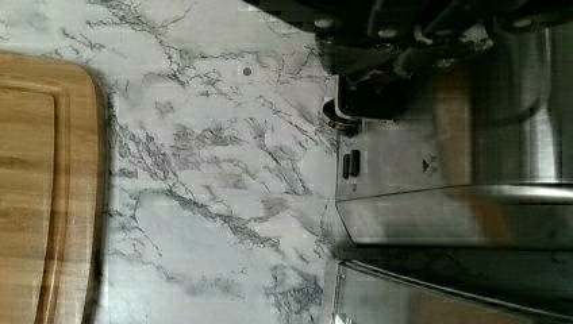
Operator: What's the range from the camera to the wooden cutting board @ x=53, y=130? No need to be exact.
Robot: 0.26 m
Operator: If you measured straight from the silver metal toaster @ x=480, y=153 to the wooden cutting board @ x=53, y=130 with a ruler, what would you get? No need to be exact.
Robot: 0.24 m
